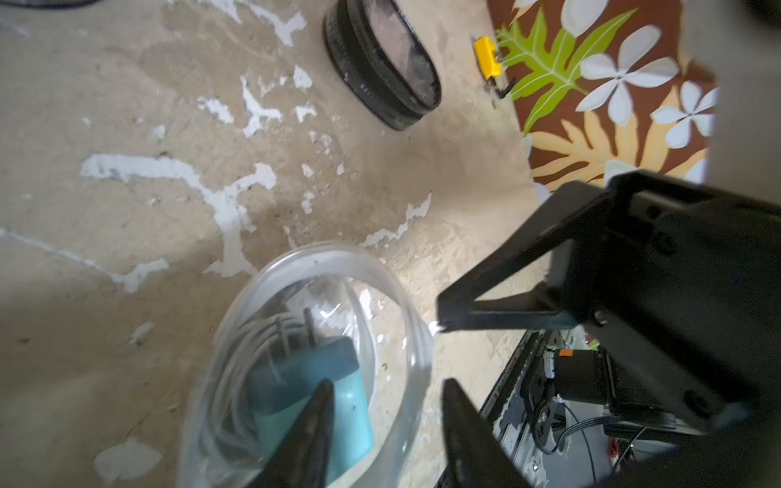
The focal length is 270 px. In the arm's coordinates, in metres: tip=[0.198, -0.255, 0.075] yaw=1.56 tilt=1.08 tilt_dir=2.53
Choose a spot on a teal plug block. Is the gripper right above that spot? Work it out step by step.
Teal plug block: pixel (280, 402)
Spot straight below the gripper: (388, 395)
Offset right in the image ≈ -0.021 m
Offset up in the image ≈ -0.003 m
Image right, in the arm's axes = (cos(yaw), sin(yaw)) = (cos(1.56), sin(1.56)) = (0.011, 1.000)
Image up, in the arm's axes = (-sin(yaw), cos(yaw)) = (-1.000, 0.011)
Move = offset right × image right + offset up × image up = -0.021 × (0.011, 1.000) + (-0.003) × (-1.000, 0.011) = (0.003, -0.021) m
New position = tip + move = (0.198, -0.255) + (0.003, -0.021) = (0.201, -0.276) m
Length of the move = √(0.003² + (-0.021)²) = 0.021 m
Lined up (within 0.02 m)? 0.021 ≥ 0.02, so no
